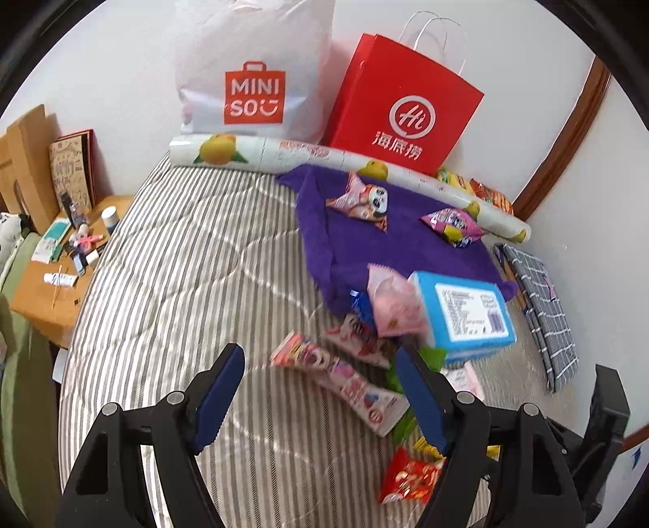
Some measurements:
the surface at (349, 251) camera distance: 0.311 m
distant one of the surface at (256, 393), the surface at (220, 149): the surface at (220, 149)
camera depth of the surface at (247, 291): 0.244 m
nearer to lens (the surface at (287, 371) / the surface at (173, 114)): the surface at (287, 371)
